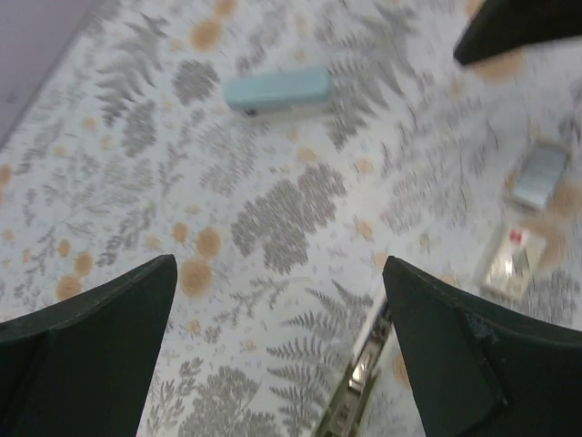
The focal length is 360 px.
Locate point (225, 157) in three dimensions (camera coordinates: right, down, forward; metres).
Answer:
(-0.065, -0.072, 0.397)

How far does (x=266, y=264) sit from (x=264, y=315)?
0.051 metres

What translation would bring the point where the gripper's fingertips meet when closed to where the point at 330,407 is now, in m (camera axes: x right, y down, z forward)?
(0.035, 0.114, 0.103)

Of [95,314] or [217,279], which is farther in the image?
[217,279]

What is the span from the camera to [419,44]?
1.136 feet

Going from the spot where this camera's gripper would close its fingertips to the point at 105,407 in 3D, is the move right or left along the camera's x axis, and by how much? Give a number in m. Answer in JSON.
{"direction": "left", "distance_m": 0.045}

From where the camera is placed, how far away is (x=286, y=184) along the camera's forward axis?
0.371 meters

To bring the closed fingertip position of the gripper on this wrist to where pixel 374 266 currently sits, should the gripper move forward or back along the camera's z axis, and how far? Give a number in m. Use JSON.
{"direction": "forward", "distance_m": 0.185}

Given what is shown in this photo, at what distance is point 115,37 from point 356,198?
0.390 metres

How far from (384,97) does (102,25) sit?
1.309 ft

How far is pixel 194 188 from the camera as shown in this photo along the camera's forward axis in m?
0.404

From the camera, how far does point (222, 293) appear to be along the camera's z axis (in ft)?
1.241

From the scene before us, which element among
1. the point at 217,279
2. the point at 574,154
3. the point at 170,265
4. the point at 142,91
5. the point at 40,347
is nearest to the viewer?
the point at 40,347

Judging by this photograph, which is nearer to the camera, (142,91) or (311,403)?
(311,403)

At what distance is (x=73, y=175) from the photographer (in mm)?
464

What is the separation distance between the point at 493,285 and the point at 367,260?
0.343ft

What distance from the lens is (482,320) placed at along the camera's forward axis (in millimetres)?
82

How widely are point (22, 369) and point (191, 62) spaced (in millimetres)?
430

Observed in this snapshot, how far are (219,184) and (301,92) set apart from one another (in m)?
0.133

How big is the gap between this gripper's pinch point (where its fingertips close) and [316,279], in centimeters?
20.6

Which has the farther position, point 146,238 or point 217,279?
point 146,238

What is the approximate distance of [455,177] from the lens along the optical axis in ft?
1.056

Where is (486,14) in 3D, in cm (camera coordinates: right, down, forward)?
(9.0, -9.1, 15.5)

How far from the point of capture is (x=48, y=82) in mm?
503

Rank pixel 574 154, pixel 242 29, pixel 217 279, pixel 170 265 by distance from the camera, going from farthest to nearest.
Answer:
pixel 242 29, pixel 217 279, pixel 574 154, pixel 170 265

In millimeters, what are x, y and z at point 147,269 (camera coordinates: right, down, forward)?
(-47, 16, 124)

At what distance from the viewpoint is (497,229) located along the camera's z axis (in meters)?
0.306
